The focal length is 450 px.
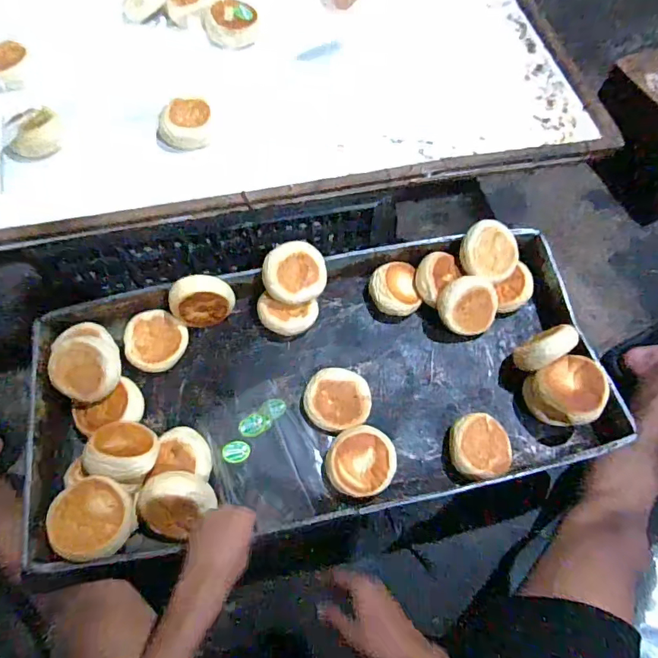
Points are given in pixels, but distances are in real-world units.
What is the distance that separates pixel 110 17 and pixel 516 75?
78.4cm

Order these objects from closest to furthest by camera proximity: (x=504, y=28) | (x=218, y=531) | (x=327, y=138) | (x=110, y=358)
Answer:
(x=218, y=531), (x=110, y=358), (x=327, y=138), (x=504, y=28)

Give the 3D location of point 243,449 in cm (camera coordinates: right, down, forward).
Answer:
(-12.6, 17.7, 65.6)

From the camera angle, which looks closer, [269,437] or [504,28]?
[269,437]

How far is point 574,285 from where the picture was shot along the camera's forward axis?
3.198 feet

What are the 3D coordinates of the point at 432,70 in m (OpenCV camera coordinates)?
(0.193, -0.484, 0.840)

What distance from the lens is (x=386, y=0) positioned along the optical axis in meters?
0.918

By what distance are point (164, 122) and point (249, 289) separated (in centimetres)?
29.6

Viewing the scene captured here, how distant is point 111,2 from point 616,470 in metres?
1.244

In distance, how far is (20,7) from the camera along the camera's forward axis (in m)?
0.883

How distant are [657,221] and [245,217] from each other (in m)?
0.933

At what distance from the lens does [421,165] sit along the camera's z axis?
68.2 cm

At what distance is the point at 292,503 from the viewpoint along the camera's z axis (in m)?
0.636

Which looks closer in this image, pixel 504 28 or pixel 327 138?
pixel 327 138

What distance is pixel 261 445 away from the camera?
0.669m

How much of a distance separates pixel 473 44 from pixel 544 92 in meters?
0.178

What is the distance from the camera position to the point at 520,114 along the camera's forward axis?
2.560 feet

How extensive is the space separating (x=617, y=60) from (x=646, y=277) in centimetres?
49.6

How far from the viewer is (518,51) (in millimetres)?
851

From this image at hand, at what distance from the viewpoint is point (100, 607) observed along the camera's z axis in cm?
63.4

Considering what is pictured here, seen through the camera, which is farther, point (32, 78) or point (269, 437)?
point (32, 78)

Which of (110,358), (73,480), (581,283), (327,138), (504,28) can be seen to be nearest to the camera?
(73,480)

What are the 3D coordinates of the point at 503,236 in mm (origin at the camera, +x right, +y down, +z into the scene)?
(285, -151, 729)
